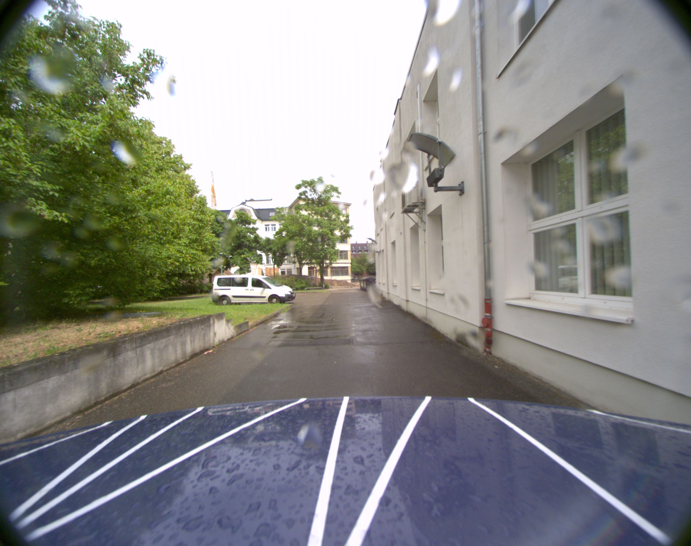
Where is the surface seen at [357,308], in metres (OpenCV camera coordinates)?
(0.60, 1.75, 13.07)

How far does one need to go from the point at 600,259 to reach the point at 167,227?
27.8ft

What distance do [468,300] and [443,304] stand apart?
4.39 feet

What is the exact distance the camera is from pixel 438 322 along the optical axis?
6536 mm

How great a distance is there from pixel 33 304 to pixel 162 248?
9.36ft

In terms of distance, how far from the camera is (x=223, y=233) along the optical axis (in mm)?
29826

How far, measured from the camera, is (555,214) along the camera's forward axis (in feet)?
12.5

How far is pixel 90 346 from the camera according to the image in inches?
144

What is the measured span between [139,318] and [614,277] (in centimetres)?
963

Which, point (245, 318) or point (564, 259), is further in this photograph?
point (245, 318)

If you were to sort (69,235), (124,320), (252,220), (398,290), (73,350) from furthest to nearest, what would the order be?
(252,220)
(398,290)
(124,320)
(69,235)
(73,350)

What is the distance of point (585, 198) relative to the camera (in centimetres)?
299

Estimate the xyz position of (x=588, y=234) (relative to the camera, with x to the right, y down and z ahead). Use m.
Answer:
(2.94, -0.51, 2.95)

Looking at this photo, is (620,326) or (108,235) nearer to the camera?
(620,326)

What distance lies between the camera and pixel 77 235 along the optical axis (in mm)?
5047

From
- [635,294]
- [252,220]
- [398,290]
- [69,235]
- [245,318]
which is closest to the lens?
[635,294]

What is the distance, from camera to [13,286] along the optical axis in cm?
436

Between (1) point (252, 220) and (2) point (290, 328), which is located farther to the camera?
(1) point (252, 220)

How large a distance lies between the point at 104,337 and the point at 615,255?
25.5 ft

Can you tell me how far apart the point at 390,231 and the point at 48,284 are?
492 inches

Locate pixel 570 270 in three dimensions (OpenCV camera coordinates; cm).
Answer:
(327, -8, 355)

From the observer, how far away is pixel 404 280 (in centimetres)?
986

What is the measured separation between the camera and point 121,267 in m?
6.50
